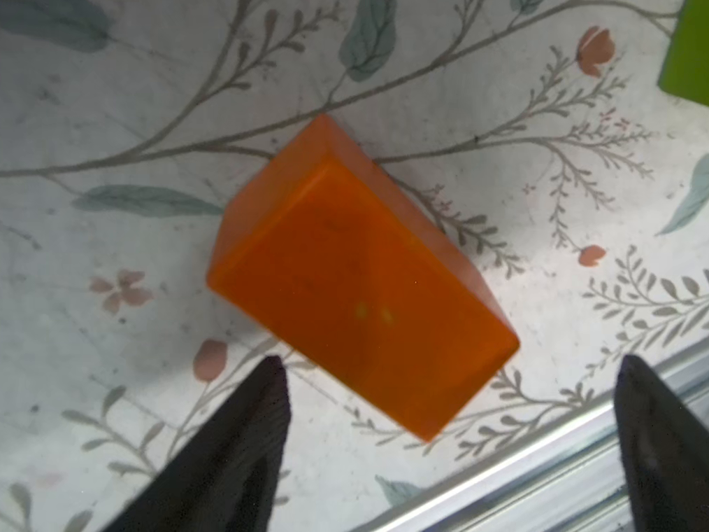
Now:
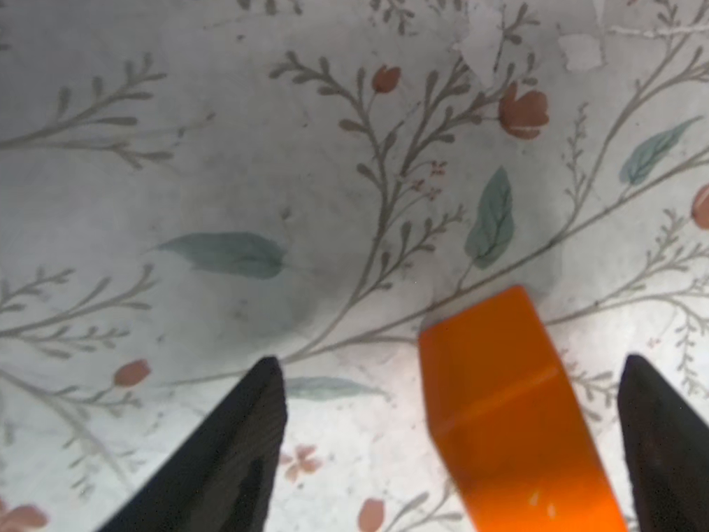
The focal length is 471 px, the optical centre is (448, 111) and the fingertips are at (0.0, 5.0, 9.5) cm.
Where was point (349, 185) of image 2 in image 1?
out of view
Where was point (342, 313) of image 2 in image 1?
[185, 111]
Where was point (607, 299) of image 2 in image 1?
[488, 135]
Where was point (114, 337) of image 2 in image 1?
out of view
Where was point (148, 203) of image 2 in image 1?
out of view
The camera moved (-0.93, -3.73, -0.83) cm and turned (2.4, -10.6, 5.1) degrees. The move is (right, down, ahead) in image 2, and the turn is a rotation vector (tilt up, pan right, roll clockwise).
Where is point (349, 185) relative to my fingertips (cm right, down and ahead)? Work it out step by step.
Match in image 1: out of view, so can't triangulate
Estimated depth ~ 10.7 cm
Right of the camera = (x - centre x) * depth / focal length = (349 - 448) * 10.7 / 471 = -2.2 cm
Down from the camera = (y - centre y) * depth / focal length = (185 - 111) * 10.7 / 471 = 1.7 cm
Offset = (right, down, depth) - fingertips = (-2.2, 1.7, 10.7) - (0.0, 5.0, 9.5) = (-2.2, -3.3, 1.2) cm
If I closed now, would that point be between the fingertips? no
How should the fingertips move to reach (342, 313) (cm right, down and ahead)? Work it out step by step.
Match in image 1: (185, 111)
Lens distortion: small
Without the rotation = (185, 111) rotated by (-2.4, 10.6, -5.1) degrees = (291, 148)
Parallax in y = 148 - 313 = -165 px
Pixels from centre = 148 - 111 = 37 px
Depth = (focal length * move down - pixels from centre * move ahead) / parallax = (471 * (-3.73) - 37 * (-0.83)) / (-165) = (-1756.83 - (-30.71)) / (-165) = -1726.12 / (-165) = 10.5 cm
Right of the camera ~ -2.4 cm
Down from the camera ~ 4.2 cm
Offset = (right, down, depth) - fingertips = (-2.4, 4.2, 10.5) - (0.0, 5.0, 9.5) = (-2.4, -0.8, 1.0) cm
If I closed now, would that point be between the fingertips? maybe
